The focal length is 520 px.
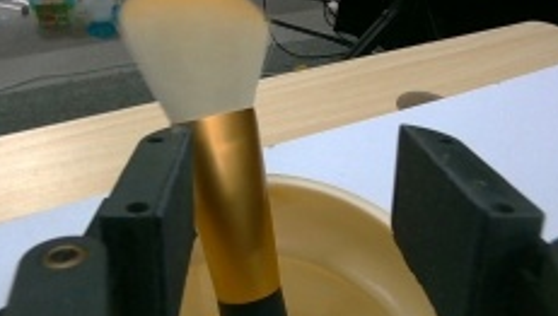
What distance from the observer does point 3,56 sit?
1.457 meters

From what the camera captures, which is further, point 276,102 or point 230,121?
point 276,102

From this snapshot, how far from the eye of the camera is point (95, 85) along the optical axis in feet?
4.637

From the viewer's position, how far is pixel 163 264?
0.072 meters

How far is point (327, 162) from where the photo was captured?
1.016ft

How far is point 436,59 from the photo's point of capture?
1.534ft

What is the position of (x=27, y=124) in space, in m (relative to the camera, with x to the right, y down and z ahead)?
(-0.622, -0.083, 1.256)

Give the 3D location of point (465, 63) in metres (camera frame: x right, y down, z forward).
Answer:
(0.164, -0.084, 0.469)

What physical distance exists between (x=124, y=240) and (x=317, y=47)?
1675mm

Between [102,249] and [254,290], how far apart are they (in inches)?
1.76

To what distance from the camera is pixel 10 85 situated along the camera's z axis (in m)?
1.360

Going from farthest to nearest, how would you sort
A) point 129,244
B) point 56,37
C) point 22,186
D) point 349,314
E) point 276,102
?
point 56,37 → point 276,102 → point 22,186 → point 349,314 → point 129,244

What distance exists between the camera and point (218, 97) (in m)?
0.097

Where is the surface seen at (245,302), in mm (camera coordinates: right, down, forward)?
(-7, 29, 106)

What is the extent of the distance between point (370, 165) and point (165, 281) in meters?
0.251

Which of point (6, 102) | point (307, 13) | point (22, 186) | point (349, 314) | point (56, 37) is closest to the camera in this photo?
point (349, 314)

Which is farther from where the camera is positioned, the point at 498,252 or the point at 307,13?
the point at 307,13

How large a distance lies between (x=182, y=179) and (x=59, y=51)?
5.232 ft

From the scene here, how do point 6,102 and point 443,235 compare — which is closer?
point 443,235

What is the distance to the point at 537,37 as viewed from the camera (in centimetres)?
53.4

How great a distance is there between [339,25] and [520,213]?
141.1 cm

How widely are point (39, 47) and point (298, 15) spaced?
868 millimetres

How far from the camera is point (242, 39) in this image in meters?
0.097
